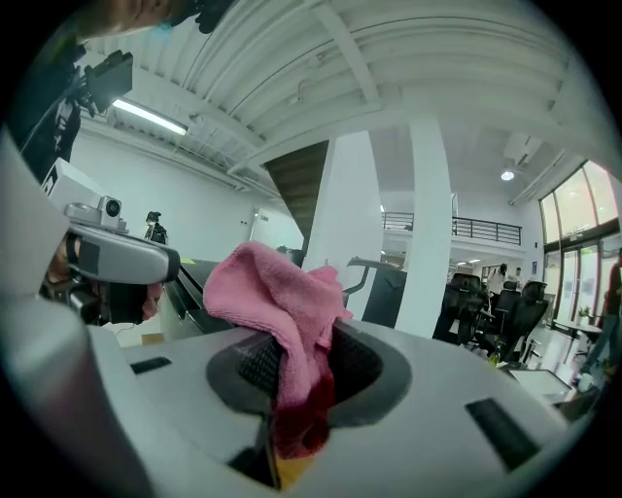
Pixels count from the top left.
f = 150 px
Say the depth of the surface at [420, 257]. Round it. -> Looks like 69 cm.
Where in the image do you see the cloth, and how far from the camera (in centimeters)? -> [281, 310], 9 cm
